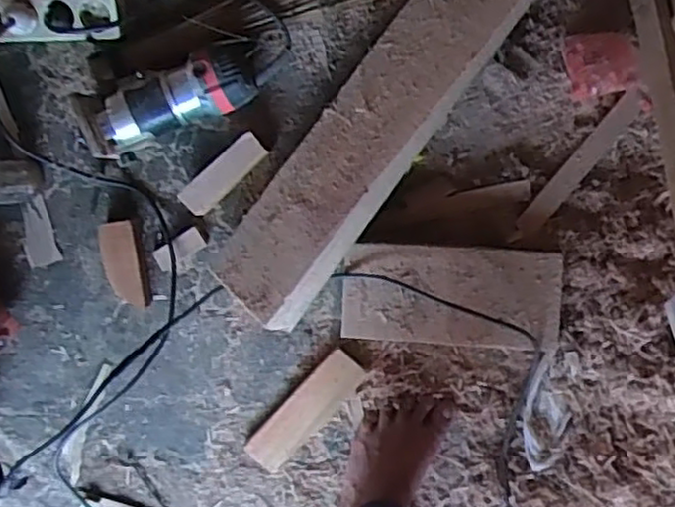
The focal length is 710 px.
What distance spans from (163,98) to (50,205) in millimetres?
226

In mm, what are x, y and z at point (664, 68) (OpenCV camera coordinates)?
(334, -188, 724)

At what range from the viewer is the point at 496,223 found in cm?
88.7

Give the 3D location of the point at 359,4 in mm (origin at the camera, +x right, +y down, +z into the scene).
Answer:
(27, -305, 870)

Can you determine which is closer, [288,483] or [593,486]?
[593,486]

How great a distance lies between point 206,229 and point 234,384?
212mm

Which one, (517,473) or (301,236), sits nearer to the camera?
(301,236)

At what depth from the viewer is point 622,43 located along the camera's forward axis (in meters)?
0.831

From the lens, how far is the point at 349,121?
0.838m

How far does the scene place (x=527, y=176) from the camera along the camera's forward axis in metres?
0.889

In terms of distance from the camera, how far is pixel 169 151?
0.918 m

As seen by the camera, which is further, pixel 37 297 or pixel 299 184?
pixel 37 297

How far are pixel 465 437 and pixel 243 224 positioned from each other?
0.407m

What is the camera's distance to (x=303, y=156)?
85.3 cm

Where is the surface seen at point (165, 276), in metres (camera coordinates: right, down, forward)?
(-0.227, 0.031, 0.939)

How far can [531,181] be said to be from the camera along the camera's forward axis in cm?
88.7

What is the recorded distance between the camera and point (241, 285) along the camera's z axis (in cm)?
85.0

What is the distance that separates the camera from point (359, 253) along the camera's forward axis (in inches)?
34.15

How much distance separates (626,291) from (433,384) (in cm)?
27.1

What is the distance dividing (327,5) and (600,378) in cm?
56.1

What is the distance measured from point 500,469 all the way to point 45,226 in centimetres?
67.6
